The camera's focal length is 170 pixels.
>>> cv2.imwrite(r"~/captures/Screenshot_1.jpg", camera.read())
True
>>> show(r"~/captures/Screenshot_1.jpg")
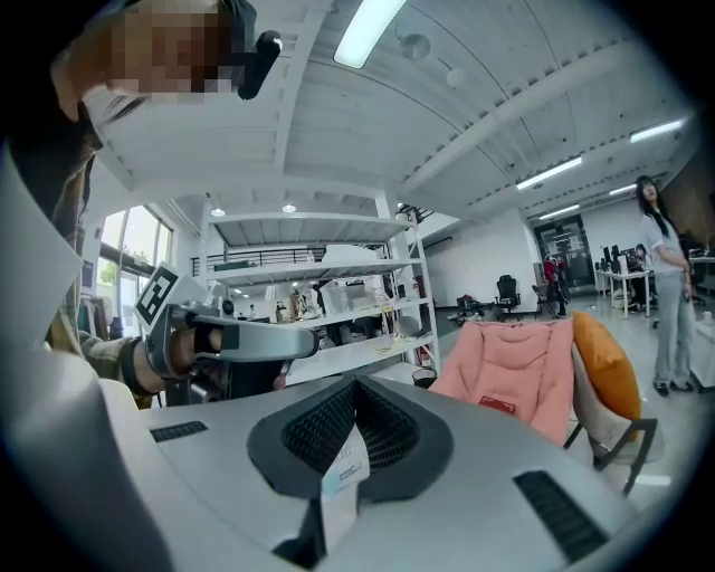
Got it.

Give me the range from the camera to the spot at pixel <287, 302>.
149 centimetres
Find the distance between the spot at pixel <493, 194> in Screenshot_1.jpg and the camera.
288 centimetres
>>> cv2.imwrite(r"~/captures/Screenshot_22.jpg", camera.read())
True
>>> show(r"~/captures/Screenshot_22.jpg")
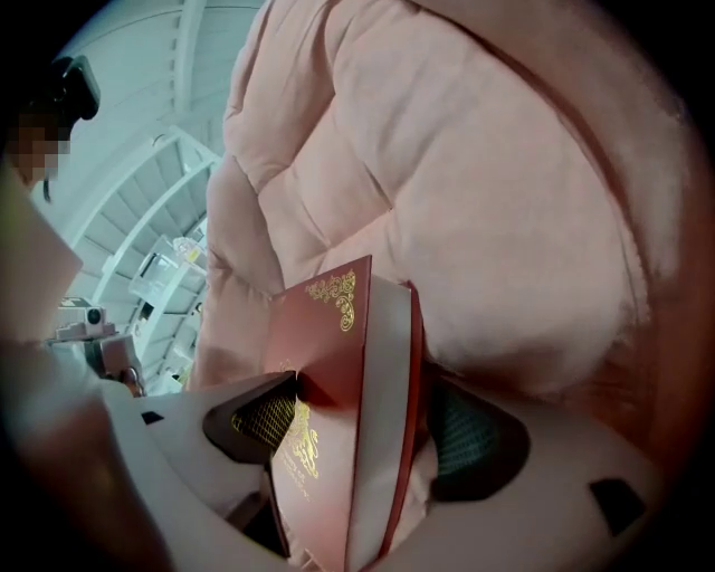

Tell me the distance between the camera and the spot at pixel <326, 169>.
15 centimetres
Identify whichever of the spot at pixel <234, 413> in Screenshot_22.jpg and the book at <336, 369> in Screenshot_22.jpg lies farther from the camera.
The book at <336, 369> in Screenshot_22.jpg
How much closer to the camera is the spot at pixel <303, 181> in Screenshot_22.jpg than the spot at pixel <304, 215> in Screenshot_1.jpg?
110 centimetres
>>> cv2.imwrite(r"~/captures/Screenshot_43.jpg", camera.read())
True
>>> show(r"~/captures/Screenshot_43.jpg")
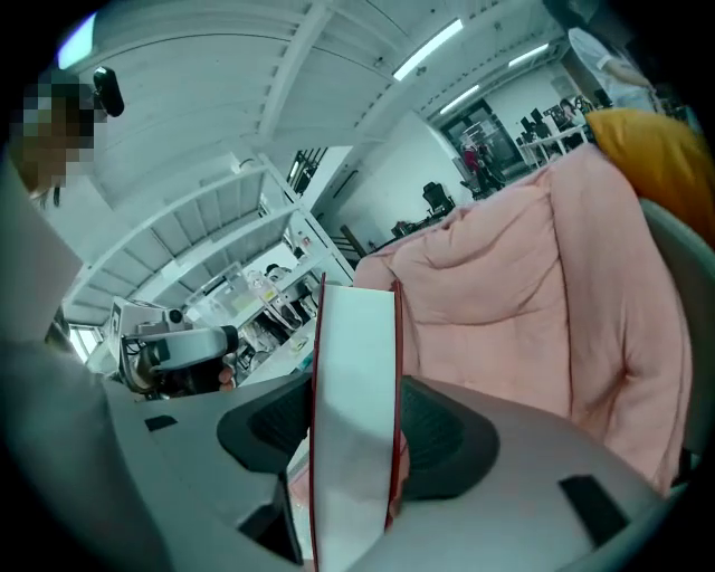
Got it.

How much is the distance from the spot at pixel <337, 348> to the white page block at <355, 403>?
3 centimetres
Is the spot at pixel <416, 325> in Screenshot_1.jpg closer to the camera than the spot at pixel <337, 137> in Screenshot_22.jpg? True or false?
False
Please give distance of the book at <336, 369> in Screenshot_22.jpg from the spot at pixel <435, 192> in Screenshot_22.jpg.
10 centimetres
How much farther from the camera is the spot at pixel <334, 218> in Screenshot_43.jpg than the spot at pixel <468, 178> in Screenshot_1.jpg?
281 centimetres
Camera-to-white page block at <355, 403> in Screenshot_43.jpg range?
9 centimetres
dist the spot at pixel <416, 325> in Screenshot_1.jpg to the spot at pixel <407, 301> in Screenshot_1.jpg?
42 centimetres
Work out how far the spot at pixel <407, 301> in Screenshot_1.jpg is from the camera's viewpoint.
168 centimetres
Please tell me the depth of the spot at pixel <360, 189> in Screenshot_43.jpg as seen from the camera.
427 centimetres
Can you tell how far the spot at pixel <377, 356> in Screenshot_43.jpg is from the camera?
10 centimetres
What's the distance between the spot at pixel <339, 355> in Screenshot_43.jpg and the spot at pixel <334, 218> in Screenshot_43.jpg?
568 centimetres
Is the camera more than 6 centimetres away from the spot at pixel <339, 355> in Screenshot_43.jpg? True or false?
True
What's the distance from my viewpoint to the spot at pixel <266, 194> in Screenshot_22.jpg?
24 centimetres
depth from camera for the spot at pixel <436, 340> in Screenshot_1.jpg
174 centimetres
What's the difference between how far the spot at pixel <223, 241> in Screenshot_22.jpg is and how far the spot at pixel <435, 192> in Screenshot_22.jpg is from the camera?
20 centimetres
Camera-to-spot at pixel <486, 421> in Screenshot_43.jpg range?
4 centimetres
